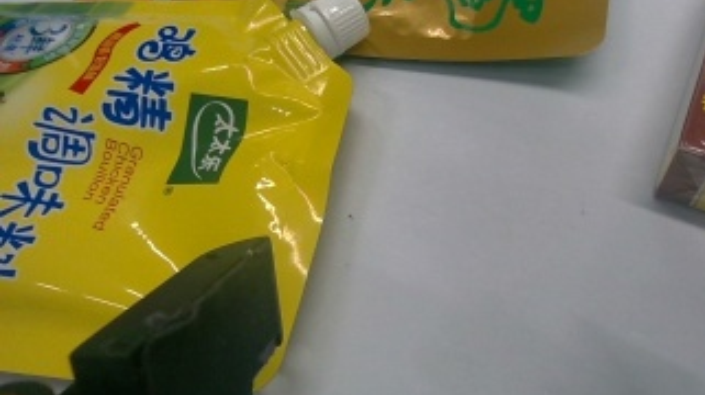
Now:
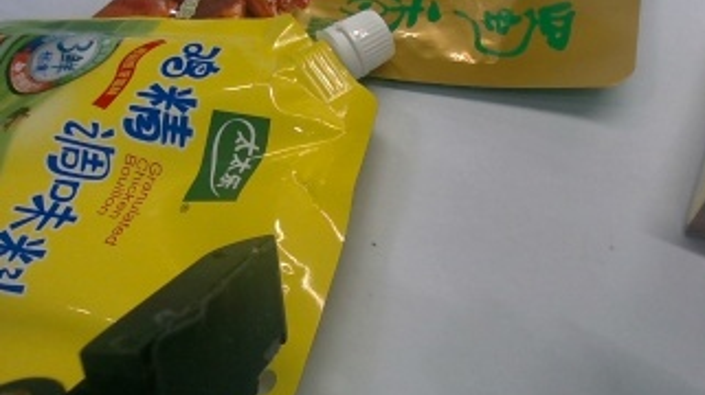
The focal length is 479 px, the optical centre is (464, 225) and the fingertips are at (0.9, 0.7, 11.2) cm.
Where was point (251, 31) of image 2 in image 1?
[225, 12]
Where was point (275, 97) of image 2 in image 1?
[252, 78]
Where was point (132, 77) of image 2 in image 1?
[109, 62]
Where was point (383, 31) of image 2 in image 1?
[357, 10]
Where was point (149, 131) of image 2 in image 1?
[127, 116]
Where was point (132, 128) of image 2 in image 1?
[111, 112]
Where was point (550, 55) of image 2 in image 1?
[523, 28]
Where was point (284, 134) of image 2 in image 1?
[262, 115]
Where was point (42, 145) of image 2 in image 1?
[22, 132]
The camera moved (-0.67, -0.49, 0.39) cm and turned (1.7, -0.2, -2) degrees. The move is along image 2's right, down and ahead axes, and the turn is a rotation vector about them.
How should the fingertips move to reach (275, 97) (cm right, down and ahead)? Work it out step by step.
Same point in image 1: (252, 78)
Lens distortion: small, but the parallax is too slight for a reliable depth
Depth by eye ≈ 16.0 cm
Right of the camera = (x - centre x) × depth / focal length = (275 - 464) × 16.0 / 479 = -6.3 cm
Down from the camera = (y - centre y) × depth / focal length = (97 - 225) × 16.0 / 479 = -4.3 cm
Offset = (right, down, depth) - fingertips = (-6.3, -4.3, 16.0) - (0.9, 0.7, 11.2) = (-7.2, -5.0, 4.8) cm
Would closing now pinch that exact spot? no
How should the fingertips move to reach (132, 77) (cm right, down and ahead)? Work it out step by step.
Same point in image 1: (109, 62)
Lens distortion: small, but the parallax is too slight for a reliable depth
Depth by eye ≈ 16.2 cm
Right of the camera = (x - centre x) × depth / focal length = (132 - 464) × 16.2 / 479 = -11.2 cm
Down from the camera = (y - centre y) × depth / focal length = (77 - 225) × 16.2 / 479 = -5.0 cm
Offset = (right, down, depth) - fingertips = (-11.2, -5.0, 16.2) - (0.9, 0.7, 11.2) = (-12.1, -5.7, 5.0) cm
Would closing now pinch that exact spot? no
